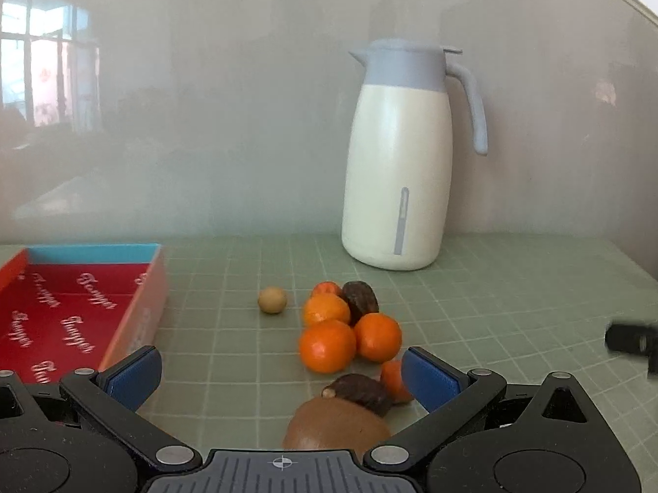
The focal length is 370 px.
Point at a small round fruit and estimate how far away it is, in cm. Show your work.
Location: (272, 300)
Endpoints: (257, 300), (288, 300)
Size in pixels = 288 - 257 = 31 px
Physical size: about 2.8 cm
Depth = focal length * physical size / size in pixels = 370 * 2.8 / 31 = 33.4 cm
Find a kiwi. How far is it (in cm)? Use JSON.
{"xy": [335, 425], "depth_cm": 17.3}
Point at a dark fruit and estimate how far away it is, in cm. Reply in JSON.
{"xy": [360, 295], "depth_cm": 31.5}
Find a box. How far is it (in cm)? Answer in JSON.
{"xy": [53, 315], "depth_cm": 31.6}
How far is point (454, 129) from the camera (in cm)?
47.1
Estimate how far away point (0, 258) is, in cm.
43.2
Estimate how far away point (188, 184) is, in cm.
49.9
